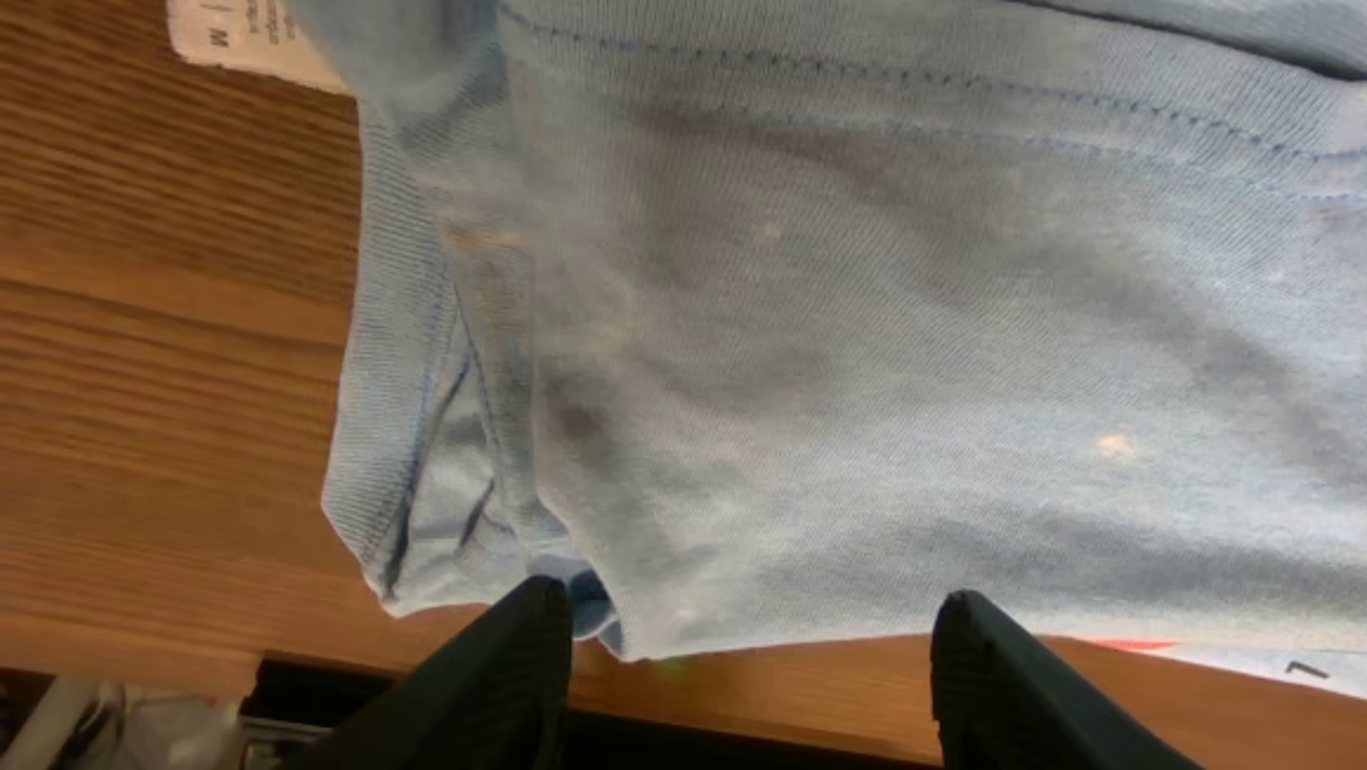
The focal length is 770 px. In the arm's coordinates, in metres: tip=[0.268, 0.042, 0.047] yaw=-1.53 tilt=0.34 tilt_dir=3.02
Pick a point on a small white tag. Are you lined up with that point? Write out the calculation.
Small white tag: at (232, 27)
Spot straight below the gripper: (772, 327)
Gap right in the picture ≈ -0.075 m
Gap up in the picture ≈ 0.047 m
Picture right, in the arm's axes = (cos(yaw), sin(yaw)) = (cos(-1.53), sin(-1.53)) = (0.041, -0.999)
Picture up, in the arm's axes = (-sin(yaw), cos(yaw)) = (0.999, 0.041)
Move = gap right × picture right + gap up × picture up = -0.075 × (0.041, -0.999) + 0.047 × (0.999, 0.041) = (0.044, 0.077) m
Goal = tip + move = (0.268, 0.042) + (0.044, 0.077) = (0.312, 0.119) m
Distance to move = √(0.044² + 0.077²) = 0.089 m
Lined up (within 0.02 m)? 0.089 ≥ 0.02, so no
